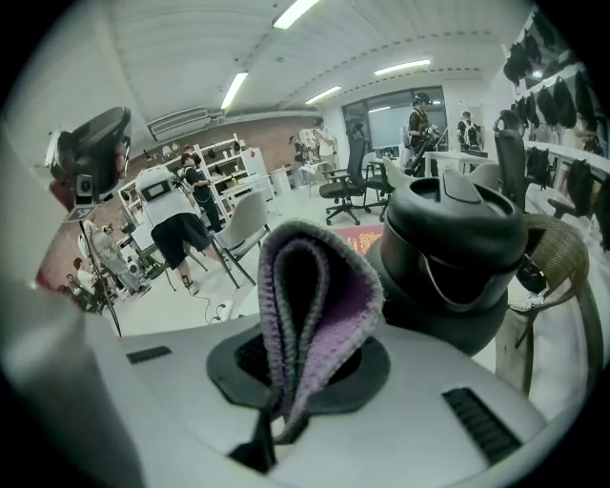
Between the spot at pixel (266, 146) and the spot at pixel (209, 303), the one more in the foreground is the spot at pixel (209, 303).
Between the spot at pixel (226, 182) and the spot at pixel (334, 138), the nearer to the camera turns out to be the spot at pixel (334, 138).
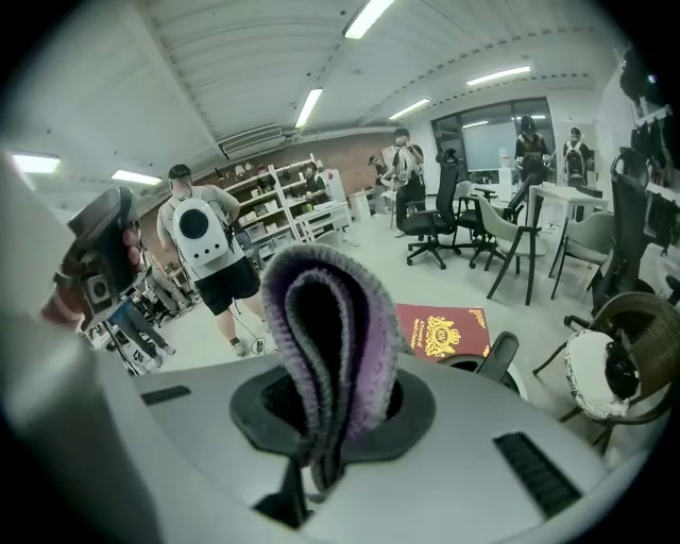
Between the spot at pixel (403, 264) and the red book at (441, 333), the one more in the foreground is the red book at (441, 333).
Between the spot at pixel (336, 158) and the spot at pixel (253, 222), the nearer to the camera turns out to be the spot at pixel (253, 222).
